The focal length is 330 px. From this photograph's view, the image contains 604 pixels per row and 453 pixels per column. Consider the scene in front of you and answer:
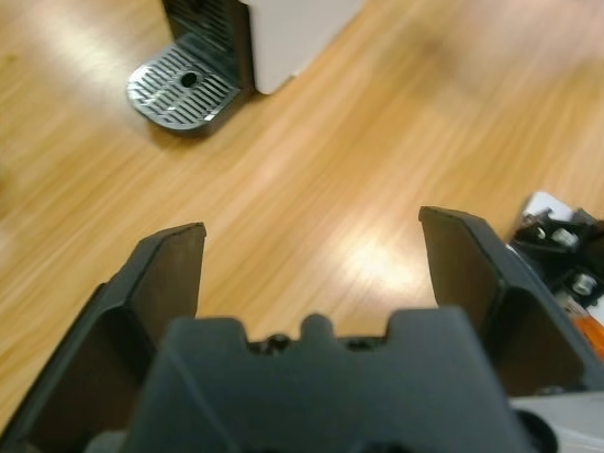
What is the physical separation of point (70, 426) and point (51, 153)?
0.314 metres

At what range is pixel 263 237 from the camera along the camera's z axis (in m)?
0.285

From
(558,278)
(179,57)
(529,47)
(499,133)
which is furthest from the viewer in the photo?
(529,47)

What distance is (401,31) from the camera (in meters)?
0.385

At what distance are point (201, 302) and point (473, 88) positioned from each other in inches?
14.15

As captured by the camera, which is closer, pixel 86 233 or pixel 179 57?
pixel 86 233

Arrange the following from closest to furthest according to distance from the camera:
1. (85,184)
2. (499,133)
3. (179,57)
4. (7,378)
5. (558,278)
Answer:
(7,378), (558,278), (85,184), (179,57), (499,133)

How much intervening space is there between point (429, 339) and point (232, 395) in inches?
1.26

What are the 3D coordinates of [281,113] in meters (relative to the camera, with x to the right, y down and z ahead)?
(-0.020, -0.111, 0.332)

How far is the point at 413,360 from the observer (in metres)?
0.049

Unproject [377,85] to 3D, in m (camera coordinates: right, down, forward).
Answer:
(0.080, -0.150, 0.355)

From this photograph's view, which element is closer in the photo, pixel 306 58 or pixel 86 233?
pixel 86 233

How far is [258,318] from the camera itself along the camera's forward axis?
10.24 inches

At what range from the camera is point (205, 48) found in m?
0.295

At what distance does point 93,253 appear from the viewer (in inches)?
10.55

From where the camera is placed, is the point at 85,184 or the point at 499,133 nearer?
the point at 85,184

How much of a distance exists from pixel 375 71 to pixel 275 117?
0.410 ft

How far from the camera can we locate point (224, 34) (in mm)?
264

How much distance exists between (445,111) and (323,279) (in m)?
0.226

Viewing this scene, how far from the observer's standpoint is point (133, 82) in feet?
0.983

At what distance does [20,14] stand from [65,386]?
1.497ft

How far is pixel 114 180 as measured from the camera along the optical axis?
11.50 inches

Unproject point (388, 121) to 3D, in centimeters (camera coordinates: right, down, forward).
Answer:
(8.8, -10.7, 33.9)
